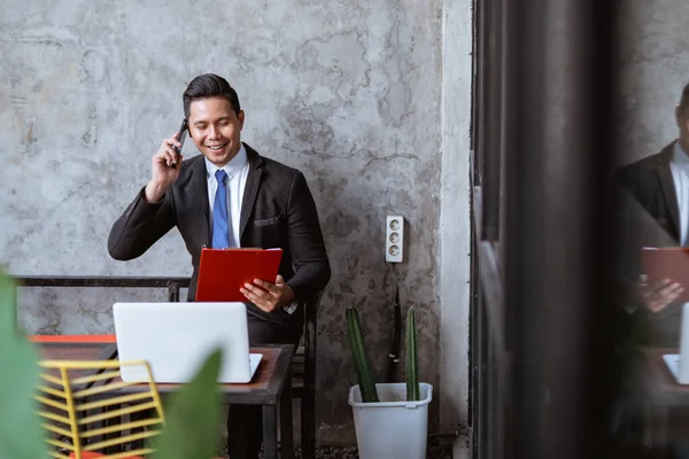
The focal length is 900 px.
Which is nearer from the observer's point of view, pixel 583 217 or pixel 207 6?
pixel 583 217

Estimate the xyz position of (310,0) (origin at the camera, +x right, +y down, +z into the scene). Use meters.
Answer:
(-0.13, -0.89, 3.52)

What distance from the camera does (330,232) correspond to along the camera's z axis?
145 inches

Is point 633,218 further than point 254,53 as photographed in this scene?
No

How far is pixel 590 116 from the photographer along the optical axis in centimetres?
66

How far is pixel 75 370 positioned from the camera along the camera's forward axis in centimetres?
242

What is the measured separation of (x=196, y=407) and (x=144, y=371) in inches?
80.0

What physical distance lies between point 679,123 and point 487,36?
1272 millimetres

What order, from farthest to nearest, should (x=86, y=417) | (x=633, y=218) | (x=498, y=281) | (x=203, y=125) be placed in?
(x=203, y=125) > (x=86, y=417) > (x=498, y=281) > (x=633, y=218)

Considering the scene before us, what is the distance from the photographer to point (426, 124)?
357 cm

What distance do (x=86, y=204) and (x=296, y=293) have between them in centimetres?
109

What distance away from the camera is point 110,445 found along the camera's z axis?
245cm

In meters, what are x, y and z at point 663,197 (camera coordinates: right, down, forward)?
(0.20, -0.02, 0.58)

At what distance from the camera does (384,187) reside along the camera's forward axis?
363cm

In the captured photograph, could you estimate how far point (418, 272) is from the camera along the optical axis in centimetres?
368

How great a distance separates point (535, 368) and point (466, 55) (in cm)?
292

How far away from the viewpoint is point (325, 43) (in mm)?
3529

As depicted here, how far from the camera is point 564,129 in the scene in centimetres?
67

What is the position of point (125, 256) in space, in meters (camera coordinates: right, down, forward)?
(-0.77, 0.10, 3.20)

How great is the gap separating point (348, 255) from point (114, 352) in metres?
1.31

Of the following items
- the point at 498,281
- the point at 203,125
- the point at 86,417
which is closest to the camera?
the point at 498,281

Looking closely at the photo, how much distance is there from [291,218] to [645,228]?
8.69 feet

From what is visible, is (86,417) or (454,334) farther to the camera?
(454,334)
